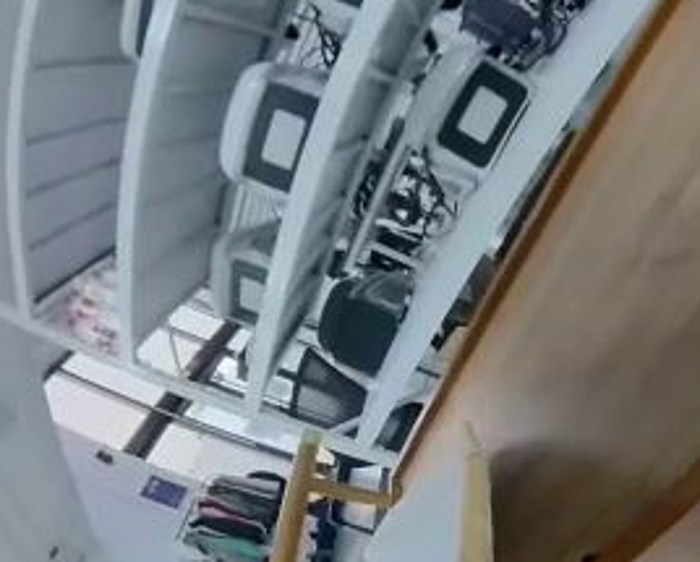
distance camera the point at (218, 139)
Answer in a sentence. -> The distance between the camera and the point at (218, 139) comes out to 134.7 cm.
Which one is deeper in the image, the point at (578, 100) or the point at (385, 77)? Answer in a sentence. -> Of the point at (385, 77) and the point at (578, 100), the one sitting further away is the point at (385, 77).
Which is the more faraway one, the point at (380, 184) or the point at (335, 124)? Answer in a sentence. -> Out of the point at (380, 184) and the point at (335, 124), the one further from the camera is the point at (380, 184).
